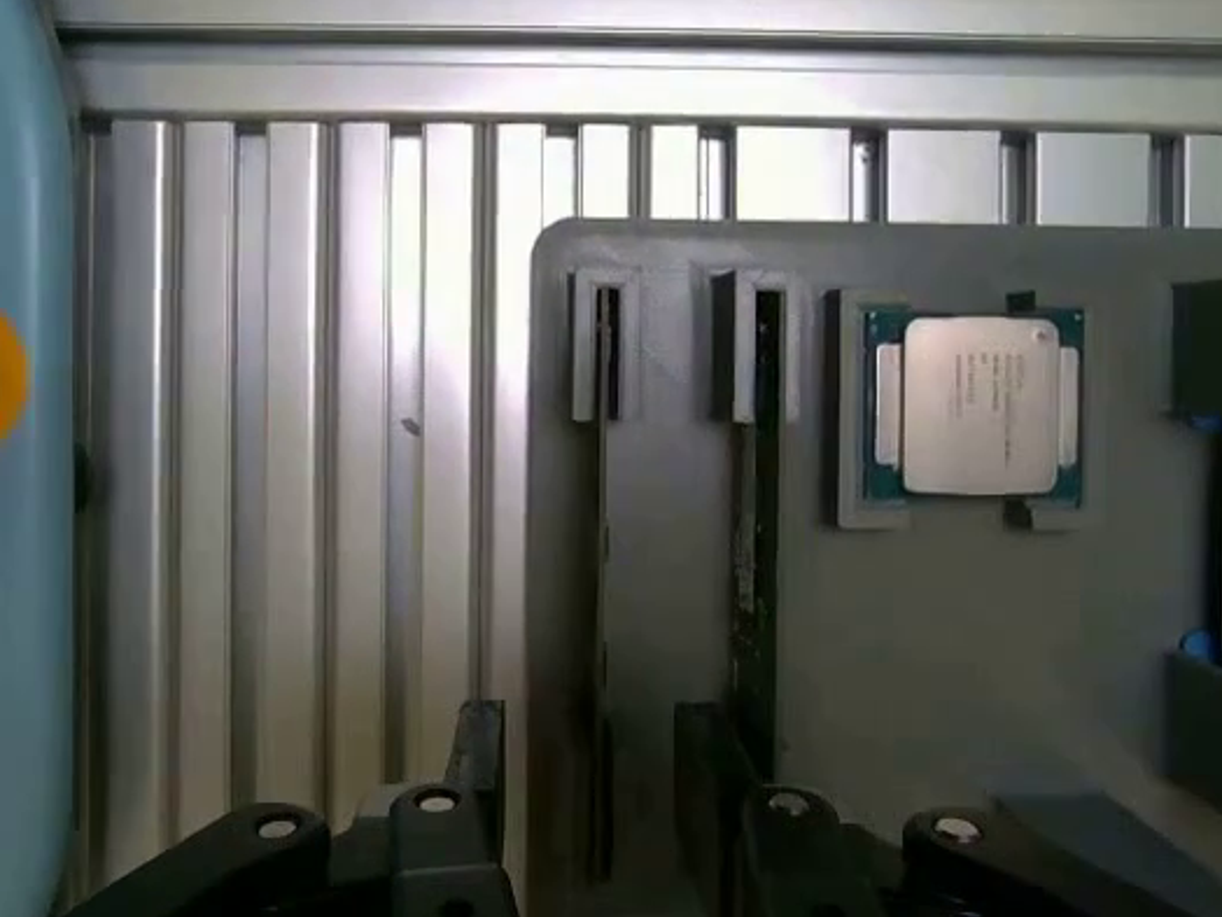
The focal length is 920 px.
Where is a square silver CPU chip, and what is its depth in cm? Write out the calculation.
Pixel: (978, 407)
Edges: (981, 318), (981, 495)
Span in the image = 495 - 318 = 177 px
Real span: about 4.2 cm
Depth = focal length * real span / span in the image = 920 * 4.2 / 177 = 21.8 cm
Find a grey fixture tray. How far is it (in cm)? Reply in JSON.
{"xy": [938, 645], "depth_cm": 23.0}
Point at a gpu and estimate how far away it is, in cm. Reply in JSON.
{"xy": [605, 577], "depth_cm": 20.9}
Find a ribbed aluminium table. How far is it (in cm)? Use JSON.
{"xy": [332, 505], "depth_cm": 23.9}
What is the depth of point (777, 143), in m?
0.24
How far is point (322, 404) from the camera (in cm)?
23.9
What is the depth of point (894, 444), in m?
0.22
